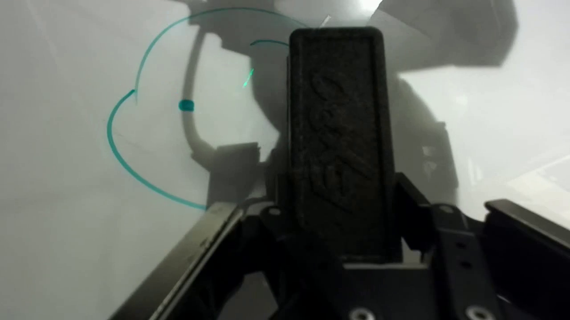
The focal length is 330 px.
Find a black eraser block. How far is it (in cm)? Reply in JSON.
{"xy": [341, 158], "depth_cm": 14.9}
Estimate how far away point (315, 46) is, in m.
0.164
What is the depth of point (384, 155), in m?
0.147
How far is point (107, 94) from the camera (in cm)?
20.2
